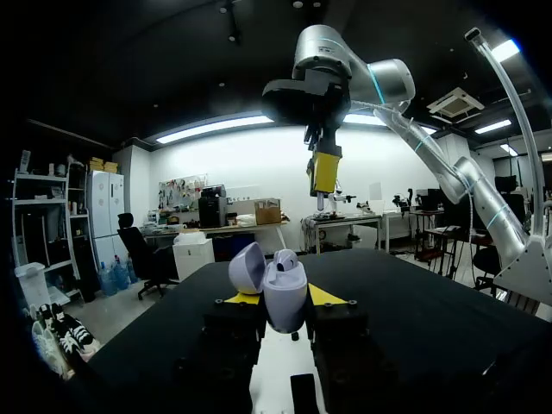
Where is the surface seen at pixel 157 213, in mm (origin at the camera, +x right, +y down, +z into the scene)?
(-2603, -76, 2934)

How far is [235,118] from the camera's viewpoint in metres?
2.506

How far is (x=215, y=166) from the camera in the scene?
121.42 inches

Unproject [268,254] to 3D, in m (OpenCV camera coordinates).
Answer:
(-0.351, 0.659, 3.142)

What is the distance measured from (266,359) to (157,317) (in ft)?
0.839

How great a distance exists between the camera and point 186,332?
23.0cm

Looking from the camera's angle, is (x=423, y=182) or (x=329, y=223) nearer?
(x=329, y=223)

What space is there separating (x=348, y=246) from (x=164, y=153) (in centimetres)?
414.0

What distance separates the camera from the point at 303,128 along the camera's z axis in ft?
10.335

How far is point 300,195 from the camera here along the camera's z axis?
10.246 ft

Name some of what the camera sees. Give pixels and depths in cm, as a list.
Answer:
- case (283, 297): 8.4 cm

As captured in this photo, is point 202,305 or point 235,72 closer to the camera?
point 202,305

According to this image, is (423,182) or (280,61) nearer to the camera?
(280,61)

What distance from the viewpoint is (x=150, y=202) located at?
3032 mm

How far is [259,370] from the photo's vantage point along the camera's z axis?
156 mm

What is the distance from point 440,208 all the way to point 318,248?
2.150 m

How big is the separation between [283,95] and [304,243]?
9.756 ft

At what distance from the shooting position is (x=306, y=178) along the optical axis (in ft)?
10.255
